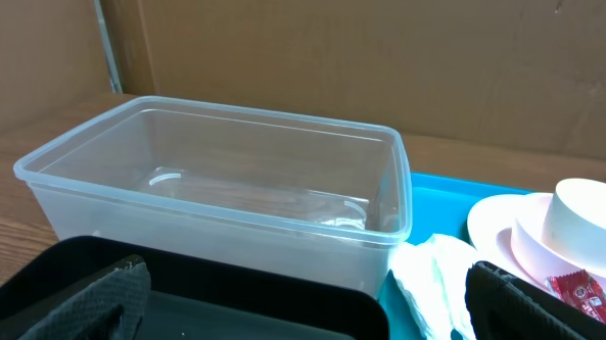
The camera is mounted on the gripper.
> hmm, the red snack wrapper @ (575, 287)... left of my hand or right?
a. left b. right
b
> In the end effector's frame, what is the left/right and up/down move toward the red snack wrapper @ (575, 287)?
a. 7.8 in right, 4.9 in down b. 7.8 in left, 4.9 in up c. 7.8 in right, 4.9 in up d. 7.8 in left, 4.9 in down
a
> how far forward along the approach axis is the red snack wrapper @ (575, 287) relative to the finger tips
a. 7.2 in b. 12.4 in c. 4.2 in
c
